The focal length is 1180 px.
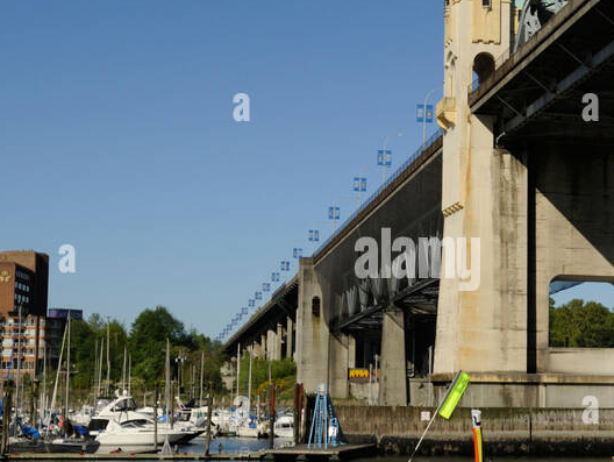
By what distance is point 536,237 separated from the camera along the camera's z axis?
61.0 metres

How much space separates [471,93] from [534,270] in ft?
31.7

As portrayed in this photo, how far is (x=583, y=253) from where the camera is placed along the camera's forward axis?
6147cm

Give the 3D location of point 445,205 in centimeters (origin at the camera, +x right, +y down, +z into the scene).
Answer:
(745, -137, 6267)

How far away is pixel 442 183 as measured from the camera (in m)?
65.2

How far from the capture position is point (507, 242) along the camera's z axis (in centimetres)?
5956

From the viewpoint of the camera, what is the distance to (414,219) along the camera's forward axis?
74611mm

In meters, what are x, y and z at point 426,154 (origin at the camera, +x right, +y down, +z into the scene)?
(6.94, -4.44, 68.20)

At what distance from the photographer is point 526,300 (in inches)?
2327

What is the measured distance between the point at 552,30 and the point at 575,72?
3642 millimetres

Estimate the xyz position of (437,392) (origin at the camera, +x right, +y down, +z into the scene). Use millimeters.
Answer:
(6821, 8413, 60592)

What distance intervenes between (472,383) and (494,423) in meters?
2.75

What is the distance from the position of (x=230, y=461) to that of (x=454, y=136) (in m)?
25.5

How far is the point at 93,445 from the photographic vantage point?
8026cm

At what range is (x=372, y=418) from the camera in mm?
68772

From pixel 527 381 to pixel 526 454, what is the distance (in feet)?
12.5

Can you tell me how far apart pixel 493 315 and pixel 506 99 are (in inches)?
422

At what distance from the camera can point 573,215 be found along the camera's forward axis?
61.3 meters
